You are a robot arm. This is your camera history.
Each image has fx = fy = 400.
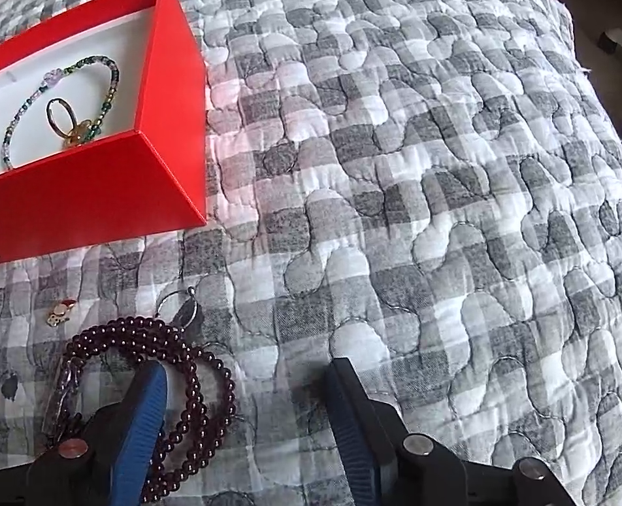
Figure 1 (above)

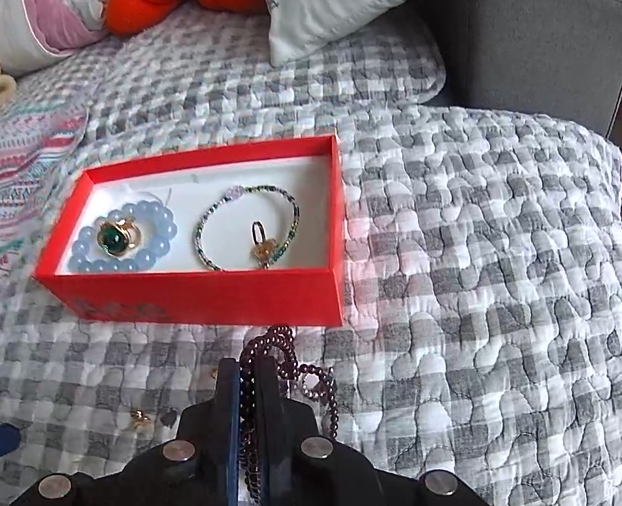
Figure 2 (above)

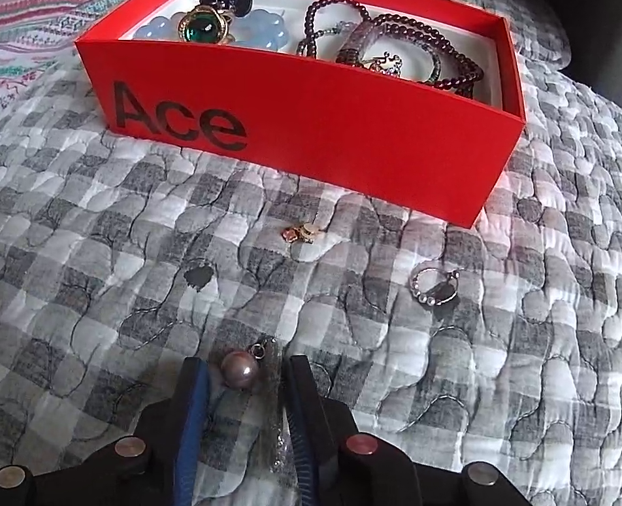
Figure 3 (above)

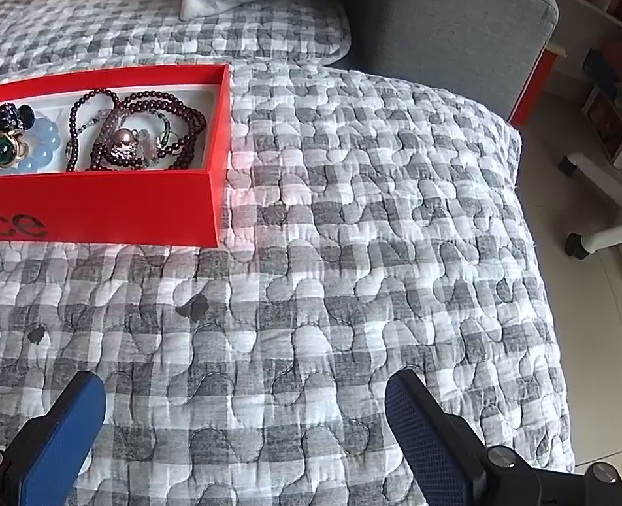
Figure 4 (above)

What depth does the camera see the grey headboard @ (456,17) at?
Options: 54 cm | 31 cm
31 cm
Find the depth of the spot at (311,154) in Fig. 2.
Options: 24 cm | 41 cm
24 cm
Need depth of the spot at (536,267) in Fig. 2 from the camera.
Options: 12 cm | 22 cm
22 cm
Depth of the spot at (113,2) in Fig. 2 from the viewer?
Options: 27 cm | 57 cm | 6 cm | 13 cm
57 cm
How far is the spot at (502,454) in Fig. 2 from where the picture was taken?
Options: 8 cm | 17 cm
17 cm
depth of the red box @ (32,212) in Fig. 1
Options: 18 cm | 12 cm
12 cm
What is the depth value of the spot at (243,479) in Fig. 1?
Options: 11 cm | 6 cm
11 cm
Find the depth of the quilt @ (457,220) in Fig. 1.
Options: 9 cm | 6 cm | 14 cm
14 cm
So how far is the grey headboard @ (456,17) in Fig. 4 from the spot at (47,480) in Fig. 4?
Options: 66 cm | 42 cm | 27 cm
42 cm
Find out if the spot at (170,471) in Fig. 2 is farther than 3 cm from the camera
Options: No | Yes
Yes
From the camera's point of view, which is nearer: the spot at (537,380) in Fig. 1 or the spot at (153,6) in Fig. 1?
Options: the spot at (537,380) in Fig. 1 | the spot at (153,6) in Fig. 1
the spot at (537,380) in Fig. 1
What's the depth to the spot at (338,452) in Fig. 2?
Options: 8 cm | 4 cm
8 cm
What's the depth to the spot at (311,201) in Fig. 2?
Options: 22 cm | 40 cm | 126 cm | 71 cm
22 cm
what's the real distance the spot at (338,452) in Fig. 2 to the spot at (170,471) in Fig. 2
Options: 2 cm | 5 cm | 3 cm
3 cm
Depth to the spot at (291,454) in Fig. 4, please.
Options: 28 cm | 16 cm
16 cm
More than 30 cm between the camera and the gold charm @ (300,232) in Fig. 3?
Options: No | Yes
No
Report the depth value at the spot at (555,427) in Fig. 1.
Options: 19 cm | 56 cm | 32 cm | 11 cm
11 cm
